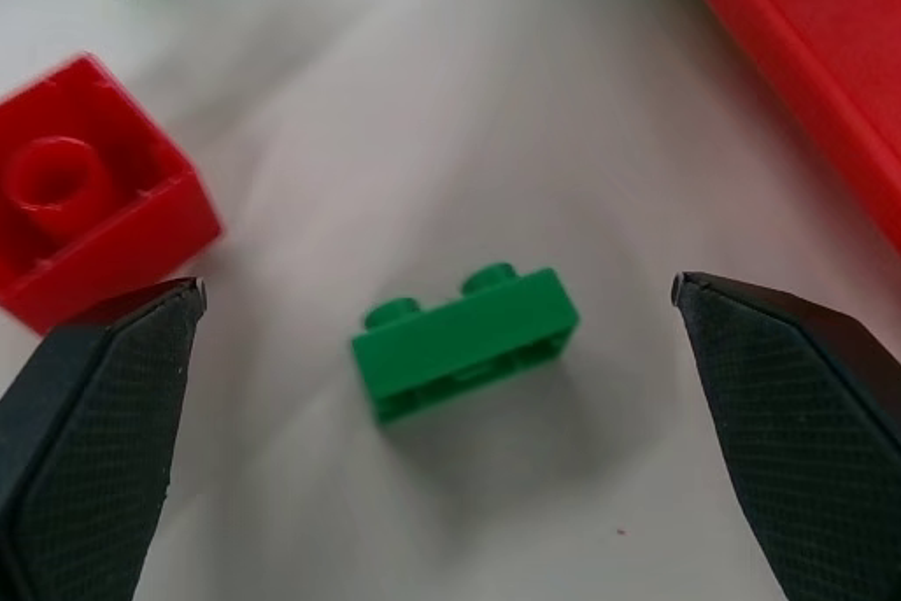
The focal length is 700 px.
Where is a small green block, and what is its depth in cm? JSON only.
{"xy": [467, 346], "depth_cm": 9.9}
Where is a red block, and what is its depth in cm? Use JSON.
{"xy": [60, 211], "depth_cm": 9.9}
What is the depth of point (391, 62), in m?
0.14
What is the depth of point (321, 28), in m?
0.15
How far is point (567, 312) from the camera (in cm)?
10.1
